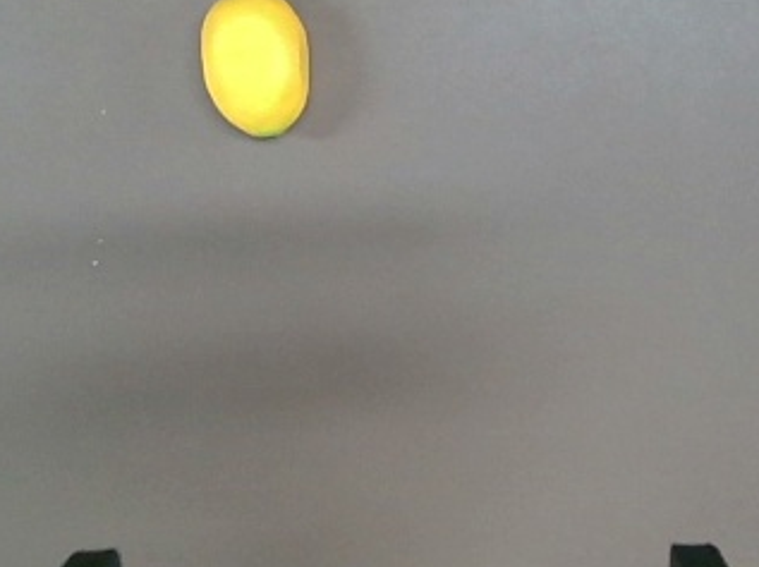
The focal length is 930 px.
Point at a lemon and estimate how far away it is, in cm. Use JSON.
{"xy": [252, 29], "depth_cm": 52.1}
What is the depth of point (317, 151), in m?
0.585
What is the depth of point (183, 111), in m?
0.583
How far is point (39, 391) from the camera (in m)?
0.616
